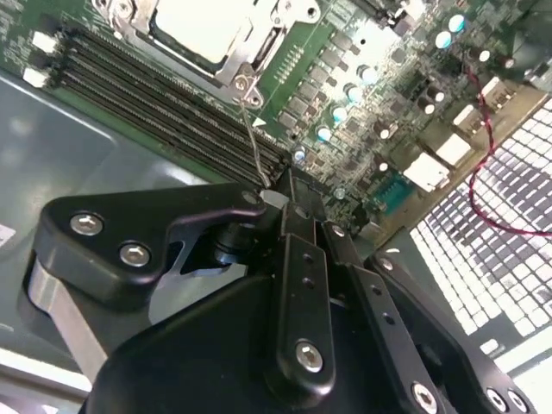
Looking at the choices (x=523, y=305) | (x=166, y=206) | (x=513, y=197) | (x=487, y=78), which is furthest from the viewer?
(x=487, y=78)

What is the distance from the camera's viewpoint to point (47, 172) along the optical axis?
8.53 inches

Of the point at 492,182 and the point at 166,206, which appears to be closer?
the point at 166,206

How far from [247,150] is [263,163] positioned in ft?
0.044

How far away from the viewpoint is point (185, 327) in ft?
0.214

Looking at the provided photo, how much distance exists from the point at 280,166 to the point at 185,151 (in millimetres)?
63

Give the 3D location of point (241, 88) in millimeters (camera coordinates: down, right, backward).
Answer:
(-67, -20, -198)

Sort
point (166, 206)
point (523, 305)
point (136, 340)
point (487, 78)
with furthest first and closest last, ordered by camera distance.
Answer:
point (487, 78) > point (523, 305) > point (166, 206) > point (136, 340)

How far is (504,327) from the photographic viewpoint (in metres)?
0.136

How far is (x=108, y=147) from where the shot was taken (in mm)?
209

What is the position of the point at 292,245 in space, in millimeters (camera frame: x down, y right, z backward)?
(12, 5, -96)

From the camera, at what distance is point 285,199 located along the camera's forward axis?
137 millimetres

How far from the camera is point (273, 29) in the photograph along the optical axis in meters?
0.182

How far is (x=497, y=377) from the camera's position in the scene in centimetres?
8.6

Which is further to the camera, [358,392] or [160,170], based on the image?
[160,170]

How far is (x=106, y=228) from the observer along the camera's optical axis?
74mm

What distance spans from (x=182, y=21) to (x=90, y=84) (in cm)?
6.8

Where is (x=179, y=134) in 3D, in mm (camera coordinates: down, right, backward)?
(-44, -60, -216)

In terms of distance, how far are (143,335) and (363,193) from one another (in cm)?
20.3

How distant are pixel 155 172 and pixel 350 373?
7.20 inches

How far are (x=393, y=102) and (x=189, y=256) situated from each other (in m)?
0.162

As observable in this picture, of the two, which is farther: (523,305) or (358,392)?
(523,305)

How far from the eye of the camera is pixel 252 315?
76mm
